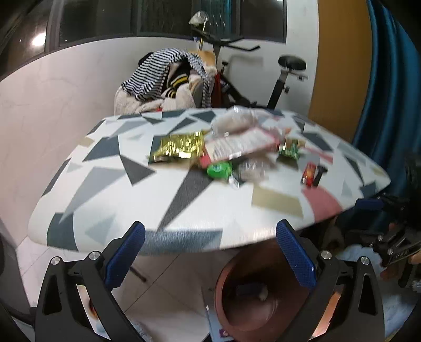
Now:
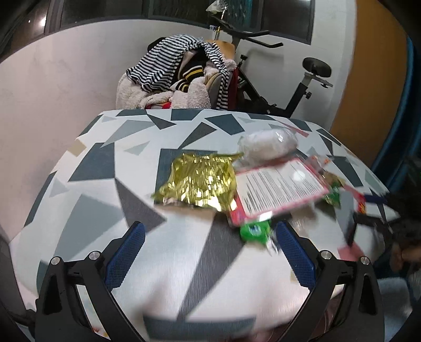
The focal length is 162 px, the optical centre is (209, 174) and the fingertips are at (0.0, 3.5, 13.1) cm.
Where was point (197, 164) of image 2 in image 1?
[178, 137]
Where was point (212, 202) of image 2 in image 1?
[187, 155]
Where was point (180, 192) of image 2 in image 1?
[165, 151]
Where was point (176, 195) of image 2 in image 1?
[162, 153]
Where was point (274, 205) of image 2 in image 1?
[232, 153]
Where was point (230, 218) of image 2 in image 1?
[200, 164]
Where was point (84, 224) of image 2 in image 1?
[96, 182]
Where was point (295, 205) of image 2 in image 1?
[249, 152]
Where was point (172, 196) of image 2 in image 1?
[160, 155]
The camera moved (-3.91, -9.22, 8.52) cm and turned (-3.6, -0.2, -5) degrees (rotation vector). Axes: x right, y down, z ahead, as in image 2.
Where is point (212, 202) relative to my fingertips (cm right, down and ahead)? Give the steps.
In image 1: (187, 155)
Lens distortion: small
With the camera's turn undone = (187, 155) rotated by (3.6, 0.2, 5) degrees = (190, 143)
Disparity in y = 143 − 202 = -59 px
Pixels from centre = 143 − 174 = -31 px
Depth = (focal length × move down − pixels from centre × move ahead) ÷ disparity = (162 × (-9.22) − (-31) × 8.52) ÷ (-59) = (-1493.64 − (-264.12)) ÷ (-59) = -1229.52 ÷ (-59) = 20.8 cm
Right of the camera = (x − centre x) × depth ÷ focal length = (212 − 209) × 20.8 ÷ 162 = 0.4 cm
Down from the camera = (y − centre y) × depth ÷ focal length = (202 − 174) × 20.8 ÷ 162 = 3.6 cm
From the fingertips = (right, down, depth) − fingertips = (0.4, 3.6, 20.8) − (0.0, 3.5, 13.1) = (0.4, 0.1, 7.7) cm
If I closed now, would that point be between the fingertips? no
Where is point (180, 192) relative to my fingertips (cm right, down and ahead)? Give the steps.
In image 1: (165, 151)
Lens distortion: small
With the camera's turn undone = (165, 151) rotated by (3.6, 0.2, 5) degrees = (168, 137)
Disparity in y = 137 − 192 = -55 px
Pixels from centre = 137 − 174 = -37 px
Depth = (focal length × move down − pixels from centre × move ahead) ÷ disparity = (162 × (-9.22) − (-37) × 8.52) ÷ (-55) = (-1493.64 − (-315.24)) ÷ (-55) = -1178.4 ÷ (-55) = 21.4 cm
Right of the camera = (x − centre x) × depth ÷ focal length = (180 − 209) × 21.4 ÷ 162 = -3.8 cm
Down from the camera = (y − centre y) × depth ÷ focal length = (192 − 174) × 21.4 ÷ 162 = 2.4 cm
From the fingertips = (right, down, depth) − fingertips = (-3.8, 2.4, 21.4) − (0.0, 3.5, 13.1) = (-3.8, -1.1, 8.3) cm
If I closed now, would that point be between the fingertips? no
